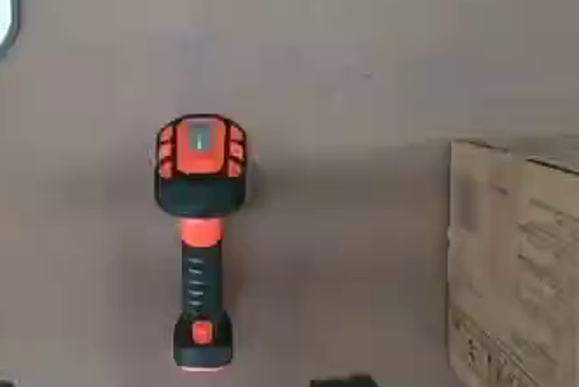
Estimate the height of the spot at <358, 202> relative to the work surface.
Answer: 0 mm
